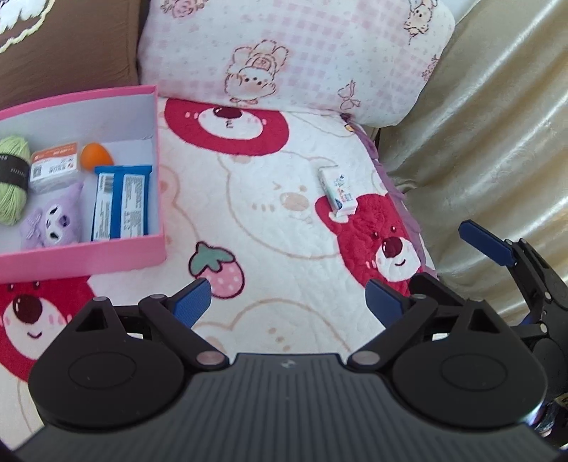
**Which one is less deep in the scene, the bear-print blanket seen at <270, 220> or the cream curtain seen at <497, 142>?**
the bear-print blanket

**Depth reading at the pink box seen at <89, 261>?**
214 mm

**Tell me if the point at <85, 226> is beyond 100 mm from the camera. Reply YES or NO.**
YES

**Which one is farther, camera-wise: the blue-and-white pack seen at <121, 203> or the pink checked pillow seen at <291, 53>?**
the pink checked pillow

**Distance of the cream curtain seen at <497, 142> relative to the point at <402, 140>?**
317 mm

